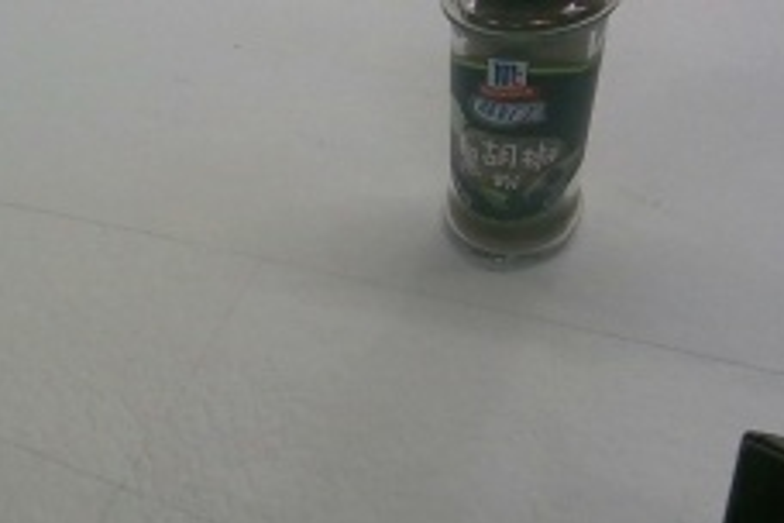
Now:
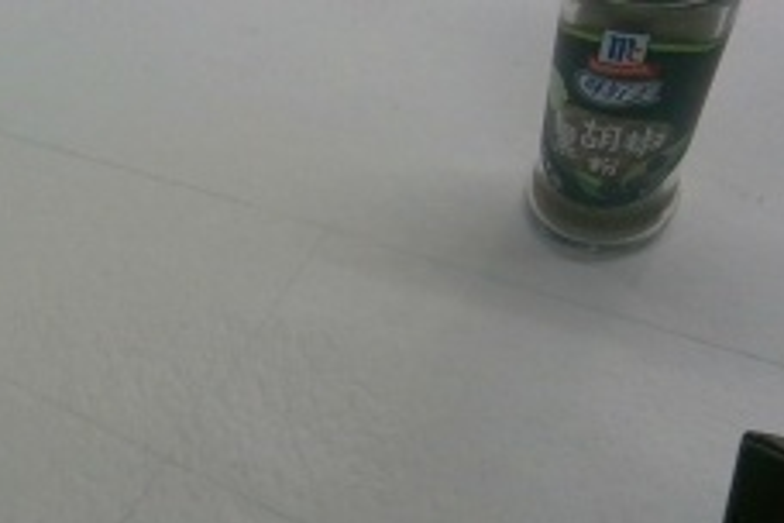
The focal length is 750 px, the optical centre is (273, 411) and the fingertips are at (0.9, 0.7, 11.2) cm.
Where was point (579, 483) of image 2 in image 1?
[510, 476]
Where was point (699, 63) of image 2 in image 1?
[578, 83]
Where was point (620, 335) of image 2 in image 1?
[539, 336]
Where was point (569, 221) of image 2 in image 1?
[484, 235]
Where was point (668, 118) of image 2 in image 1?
[558, 134]
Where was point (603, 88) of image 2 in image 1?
[495, 110]
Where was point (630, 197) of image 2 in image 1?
[536, 209]
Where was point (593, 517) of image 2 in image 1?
[525, 507]
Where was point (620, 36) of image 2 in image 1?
[502, 63]
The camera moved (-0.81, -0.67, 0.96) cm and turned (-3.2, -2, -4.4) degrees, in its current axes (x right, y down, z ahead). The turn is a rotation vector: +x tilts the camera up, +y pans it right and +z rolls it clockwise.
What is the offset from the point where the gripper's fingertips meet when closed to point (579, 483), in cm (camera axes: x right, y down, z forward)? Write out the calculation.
In image 1: (510, 476)
Lens distortion: small
Without the rotation = (510, 476) rotated by (3.2, 2, 4.4) degrees = (534, 454)
Disparity in x = 534 − 579 = -45 px
Pixels from centre = 534 − 273 = 261 px
Depth = (focal length × move right − pixels from centre × move ahead) / disparity = (750 × (-0.81) − 261 × 0.96) / (-45) = (-607.5 − 250.56) / (-45) = -858.06 / (-45) = 19.1 cm
Right of the camera = (x − centre x) × depth / focal length = (579 − 273) × 19.1 / 750 = 7.8 cm
Down from the camera = (y − centre y) × depth / focal length = (483 − 411) × 19.1 / 750 = 1.8 cm
Offset = (right, down, depth) − fingertips = (7.8, 1.8, 19.1) − (0.9, 0.7, 11.2) = (6.9, 1.1, 7.9) cm
Between the fingers? no
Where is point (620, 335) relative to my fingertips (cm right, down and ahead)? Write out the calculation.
In image 1: (539, 336)
Lens distortion: small
Without the rotation = (539, 336) rotated by (3.2, 2, 4.4) degrees = (577, 314)
Disparity in x = 577 − 620 = -43 px
Pixels from centre = 577 − 273 = 304 px
Depth = (focal length × move right − pixels from centre × move ahead) / disparity = (750 × (-0.81) − 304 × 0.96) / (-43) = (-607.5 − 291.84) / (-43) = -899.34 / (-43) = 20.9 cm
Right of the camera = (x − centre x) × depth / focal length = (620 − 273) × 20.9 / 750 = 9.7 cm
Down from the camera = (y − centre y) × depth / focal length = (335 − 411) × 20.9 / 750 = -2.1 cm
Offset = (right, down, depth) − fingertips = (9.7, -2.1, 20.9) − (0.9, 0.7, 11.2) = (8.8, -2.8, 9.7) cm
Between the fingers? no
